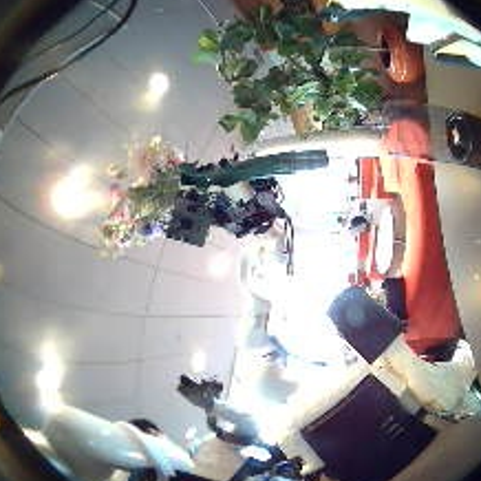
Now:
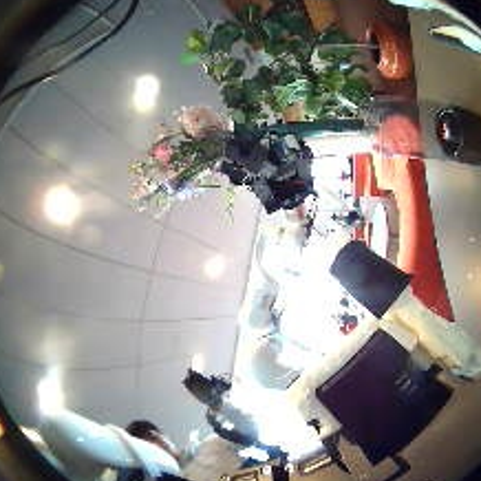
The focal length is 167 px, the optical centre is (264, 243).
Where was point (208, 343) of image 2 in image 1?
[209, 341]
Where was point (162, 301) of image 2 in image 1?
[165, 297]
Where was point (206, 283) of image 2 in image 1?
[209, 281]
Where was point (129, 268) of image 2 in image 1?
[133, 263]
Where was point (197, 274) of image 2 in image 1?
[201, 272]
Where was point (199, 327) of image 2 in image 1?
[201, 325]
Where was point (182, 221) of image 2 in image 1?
hidden
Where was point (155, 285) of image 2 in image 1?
[159, 281]
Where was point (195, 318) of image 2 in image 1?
[197, 316]
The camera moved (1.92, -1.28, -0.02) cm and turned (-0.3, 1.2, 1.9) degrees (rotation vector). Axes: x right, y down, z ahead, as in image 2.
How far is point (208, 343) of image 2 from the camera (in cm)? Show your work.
In image 1: (209, 341)
Lens distortion: too large to triangulate
Depth by eye ~ 225.2 cm
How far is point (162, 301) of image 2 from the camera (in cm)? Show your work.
In image 1: (165, 297)
Lens distortion: too large to triangulate
Depth by eye ~ 161.1 cm
